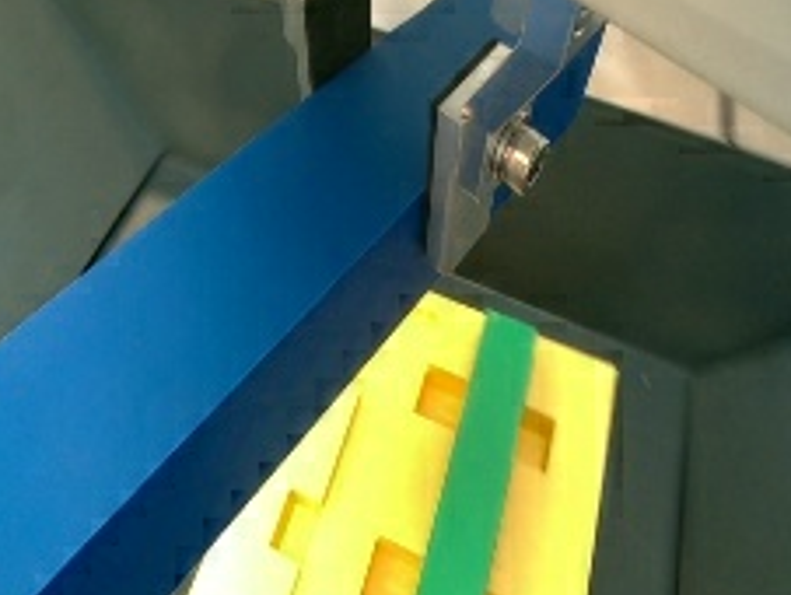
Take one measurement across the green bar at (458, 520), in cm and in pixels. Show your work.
Physical size ≈ 3.9 cm
Endpoints: (434, 516), (499, 529)
Apparent size = √((499 − 434)² + (529 − 516)²) = 66 px
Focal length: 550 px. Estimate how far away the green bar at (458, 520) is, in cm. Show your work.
Depth = focal length × physical size ÷ apparent size = 550 × 3.9 ÷ 66 = 32.5 cm
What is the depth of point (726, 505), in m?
0.377
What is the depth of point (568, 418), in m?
0.383
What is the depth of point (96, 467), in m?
0.096
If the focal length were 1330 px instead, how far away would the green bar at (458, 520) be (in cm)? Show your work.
Depth = focal length × physical size ÷ apparent size = 1330 × 3.9 ÷ 66 = 78.6 cm
